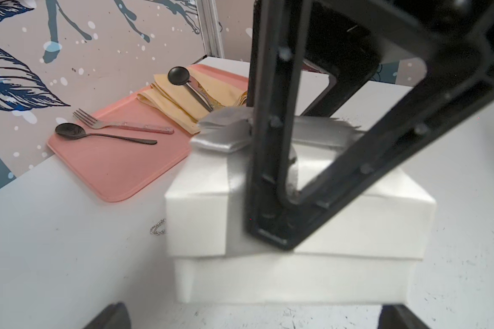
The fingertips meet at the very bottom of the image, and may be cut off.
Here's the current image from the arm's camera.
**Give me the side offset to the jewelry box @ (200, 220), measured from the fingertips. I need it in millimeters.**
The lateral shift required before the jaws line up with the jewelry box @ (200, 220) is 14 mm left.

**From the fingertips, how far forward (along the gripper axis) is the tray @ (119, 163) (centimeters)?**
The along-axis distance from the fingertips to the tray @ (119, 163) works out to 35.5 cm.

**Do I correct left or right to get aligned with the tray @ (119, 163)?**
To reach the tray @ (119, 163), the hand has to go left.

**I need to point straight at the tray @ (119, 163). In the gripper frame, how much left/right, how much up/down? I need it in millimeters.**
To center the tray @ (119, 163) on the tool axis, the gripper moves 221 mm left and 142 mm down.

